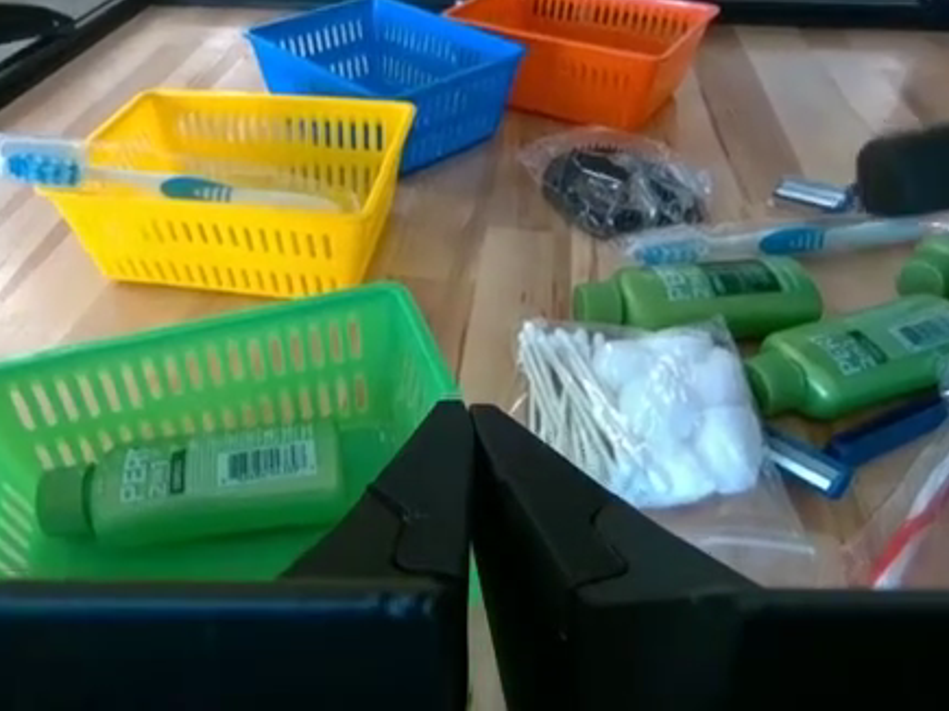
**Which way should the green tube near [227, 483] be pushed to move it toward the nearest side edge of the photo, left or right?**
Left.

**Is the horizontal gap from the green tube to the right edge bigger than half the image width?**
Yes.

